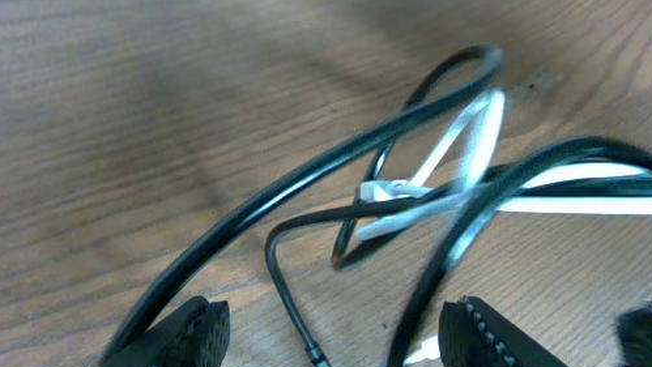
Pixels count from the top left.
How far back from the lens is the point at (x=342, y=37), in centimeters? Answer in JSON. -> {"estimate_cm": 29.9}
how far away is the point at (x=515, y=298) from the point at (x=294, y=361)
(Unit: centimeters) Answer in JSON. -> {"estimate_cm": 15.2}
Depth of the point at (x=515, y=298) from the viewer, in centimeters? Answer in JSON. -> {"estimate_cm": 28.0}
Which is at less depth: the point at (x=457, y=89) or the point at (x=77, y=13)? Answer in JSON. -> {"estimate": "point at (x=77, y=13)"}
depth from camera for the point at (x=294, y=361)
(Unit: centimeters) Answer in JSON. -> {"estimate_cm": 23.2}
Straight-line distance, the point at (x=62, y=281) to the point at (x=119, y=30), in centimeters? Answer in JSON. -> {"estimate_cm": 14.7}
